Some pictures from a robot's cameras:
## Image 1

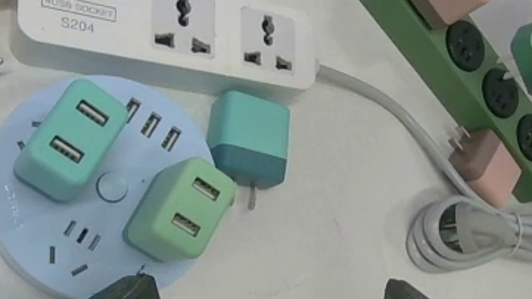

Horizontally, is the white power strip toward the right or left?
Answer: left
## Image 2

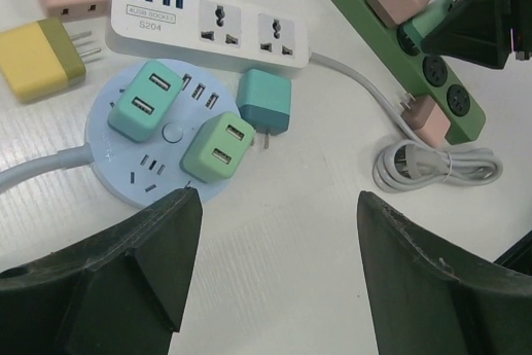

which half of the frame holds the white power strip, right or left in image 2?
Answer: left
